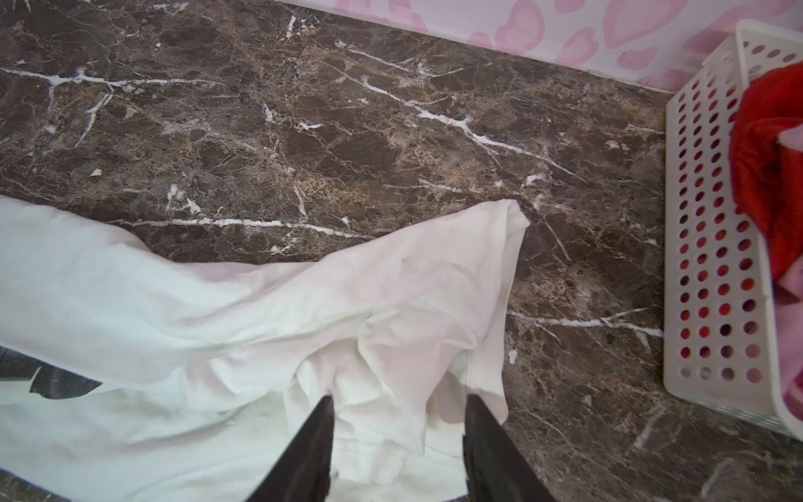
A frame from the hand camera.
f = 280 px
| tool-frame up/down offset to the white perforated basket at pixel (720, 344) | 59 mm down |
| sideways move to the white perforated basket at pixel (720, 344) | 233 mm right |
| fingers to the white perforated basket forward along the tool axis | 94 mm |
